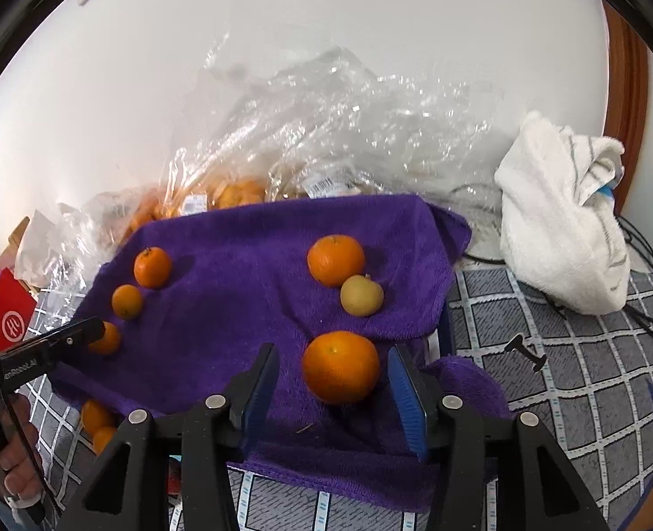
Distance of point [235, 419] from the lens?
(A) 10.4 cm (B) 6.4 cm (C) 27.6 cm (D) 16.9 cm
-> (B) 6.4 cm
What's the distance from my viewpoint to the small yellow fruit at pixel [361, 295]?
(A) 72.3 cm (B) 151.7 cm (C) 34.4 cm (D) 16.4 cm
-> (D) 16.4 cm
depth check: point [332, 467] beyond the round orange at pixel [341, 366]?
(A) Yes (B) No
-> (B) No
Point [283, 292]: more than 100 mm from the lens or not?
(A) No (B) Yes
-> (B) Yes
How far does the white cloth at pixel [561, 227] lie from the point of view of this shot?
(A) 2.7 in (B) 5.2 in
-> (B) 5.2 in
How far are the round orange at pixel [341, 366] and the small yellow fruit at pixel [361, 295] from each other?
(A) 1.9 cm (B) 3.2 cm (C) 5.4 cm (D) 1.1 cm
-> (C) 5.4 cm
